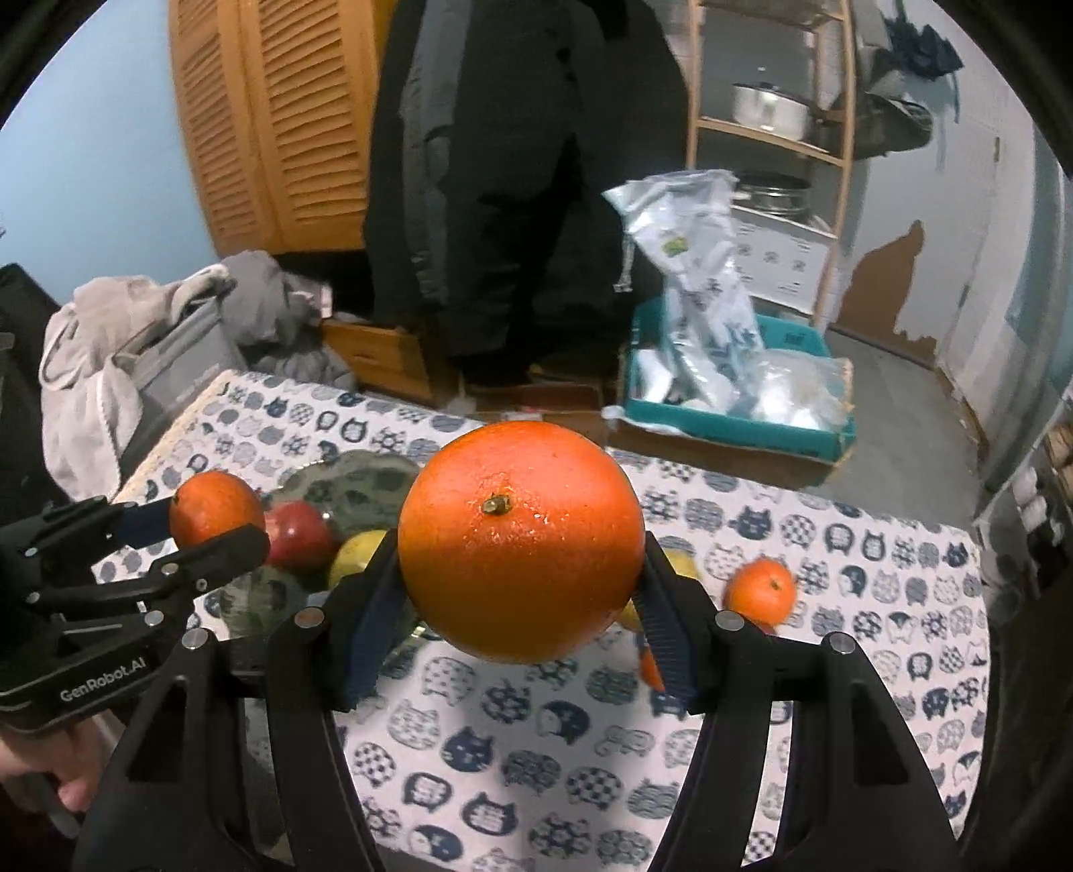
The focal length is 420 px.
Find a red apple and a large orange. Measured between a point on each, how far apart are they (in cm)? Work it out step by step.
Red apple: pixel (300, 534), depth ≈ 33.0 cm
Large orange: pixel (520, 525), depth ≈ 8.4 cm
Difference across the image ≈ 21.1 cm
Depth difference = 33.0 - 8.4 = 24.6 cm
Distance = sqrt(difference across the image^2 + depth difference^2) = sqrt(21.1^2 + 24.6^2) = 32.4 cm
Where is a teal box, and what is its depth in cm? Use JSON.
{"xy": [780, 334], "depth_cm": 61.9}
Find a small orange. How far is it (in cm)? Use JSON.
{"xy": [762, 591], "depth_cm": 27.1}
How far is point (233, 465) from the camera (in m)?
0.460
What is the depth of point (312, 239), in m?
0.781
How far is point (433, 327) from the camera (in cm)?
88.9
